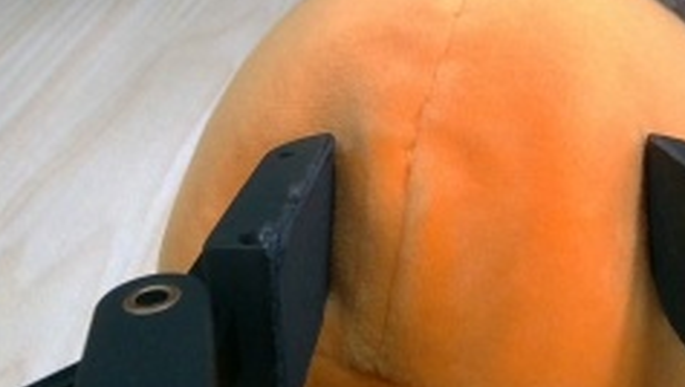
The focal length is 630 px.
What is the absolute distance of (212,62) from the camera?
238 millimetres

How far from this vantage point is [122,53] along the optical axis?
243 millimetres

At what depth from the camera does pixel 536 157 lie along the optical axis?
84mm

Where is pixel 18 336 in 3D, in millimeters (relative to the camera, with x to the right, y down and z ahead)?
(-86, 38, 186)

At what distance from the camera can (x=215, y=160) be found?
10.7 cm

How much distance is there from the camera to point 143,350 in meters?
0.061

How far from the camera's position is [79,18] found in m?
0.255

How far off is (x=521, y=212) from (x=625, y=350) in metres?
0.023

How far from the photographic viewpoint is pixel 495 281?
0.273 ft

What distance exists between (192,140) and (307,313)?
14.7 centimetres

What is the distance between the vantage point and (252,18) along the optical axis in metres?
0.249

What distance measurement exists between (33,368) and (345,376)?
0.402ft

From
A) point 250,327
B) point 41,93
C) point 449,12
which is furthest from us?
point 41,93

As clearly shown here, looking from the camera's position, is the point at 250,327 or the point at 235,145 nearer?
the point at 250,327

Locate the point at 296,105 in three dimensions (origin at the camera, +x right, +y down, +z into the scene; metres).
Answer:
(-0.007, -0.014, 0.098)

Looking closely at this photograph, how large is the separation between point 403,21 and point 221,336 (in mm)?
53

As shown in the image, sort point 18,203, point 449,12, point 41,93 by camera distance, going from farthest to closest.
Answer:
point 41,93 > point 18,203 > point 449,12

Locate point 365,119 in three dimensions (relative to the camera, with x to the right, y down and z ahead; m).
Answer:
(0.004, -0.011, 0.090)

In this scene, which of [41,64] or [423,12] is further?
[41,64]

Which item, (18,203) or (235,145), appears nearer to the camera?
(235,145)

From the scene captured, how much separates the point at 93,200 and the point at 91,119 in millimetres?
34

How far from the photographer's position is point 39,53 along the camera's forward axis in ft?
0.805

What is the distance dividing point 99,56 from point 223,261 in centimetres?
19.8
